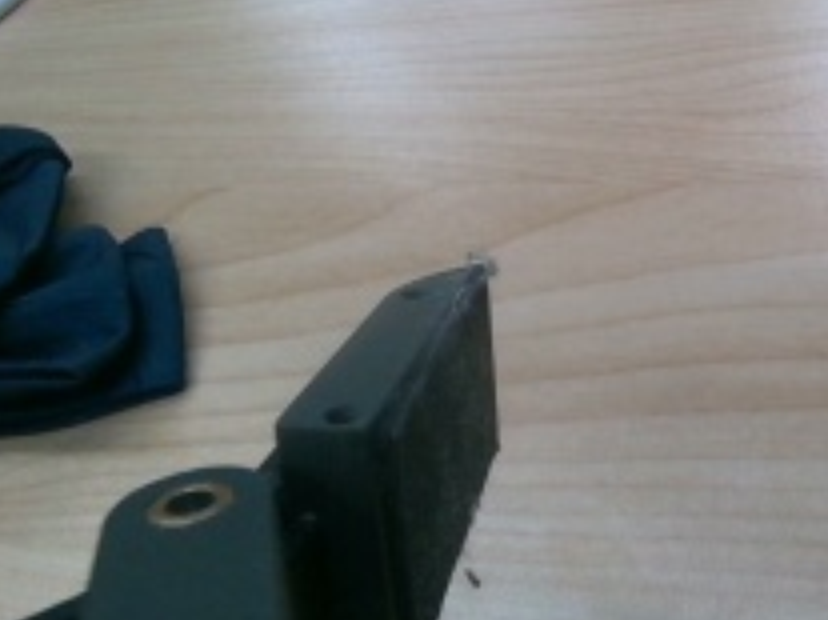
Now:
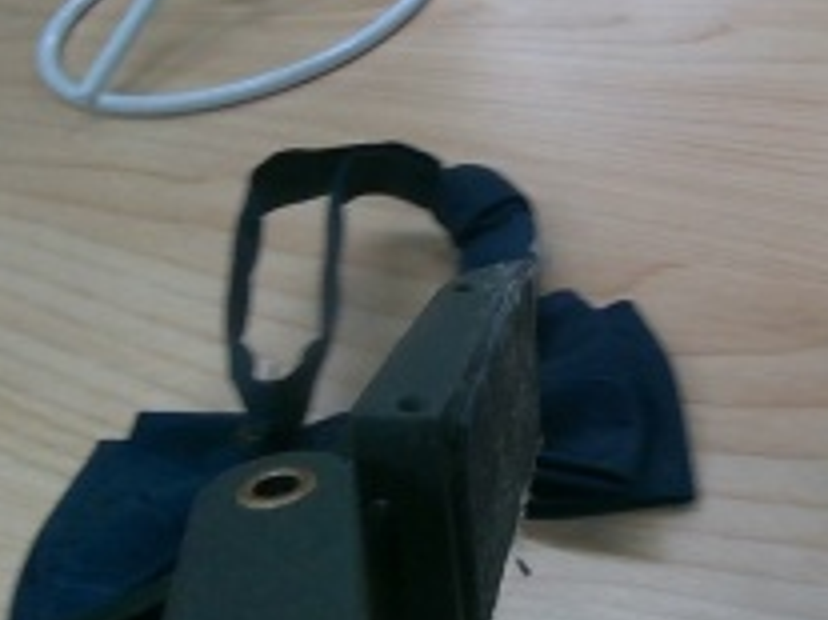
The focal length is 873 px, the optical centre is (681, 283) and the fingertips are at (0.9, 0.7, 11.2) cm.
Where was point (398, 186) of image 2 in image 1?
out of view
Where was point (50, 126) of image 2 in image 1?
out of view
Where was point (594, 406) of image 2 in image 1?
[82, 320]
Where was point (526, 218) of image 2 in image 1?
[57, 168]
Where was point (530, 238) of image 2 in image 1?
[65, 187]
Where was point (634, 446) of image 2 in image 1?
[113, 348]
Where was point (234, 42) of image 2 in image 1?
out of view
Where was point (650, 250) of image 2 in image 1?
[198, 181]
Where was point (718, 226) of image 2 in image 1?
[264, 148]
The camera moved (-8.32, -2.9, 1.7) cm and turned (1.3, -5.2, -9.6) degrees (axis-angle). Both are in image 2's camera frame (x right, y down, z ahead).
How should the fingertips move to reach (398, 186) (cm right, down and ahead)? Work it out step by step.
Same point in image 1: out of view, so can't triangulate
Depth by eye ≈ 20.0 cm
Right of the camera = (x - centre x) * depth / focal length = (398 - 681) * 20.0 / 873 = -6.5 cm
Down from the camera = (y - centre y) * depth / focal length = (186 - 283) * 20.0 / 873 = -2.2 cm
Offset = (right, down, depth) - fingertips = (-6.5, -2.2, 20.0) - (0.9, 0.7, 11.2) = (-7.4, -2.9, 8.8) cm
Is that point where the fingertips would close? no
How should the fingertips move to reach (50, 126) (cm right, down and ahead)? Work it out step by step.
Same point in image 1: out of view, so can't triangulate
Depth by eye ≈ 26.1 cm
Right of the camera ≈ -19.1 cm
Down from the camera ≈ -4.8 cm
Offset = (right, down, depth) - fingertips = (-19.1, -4.8, 26.1) - (0.9, 0.7, 11.2) = (-20.0, -5.5, 14.9) cm
Is that point where the fingertips would close? no
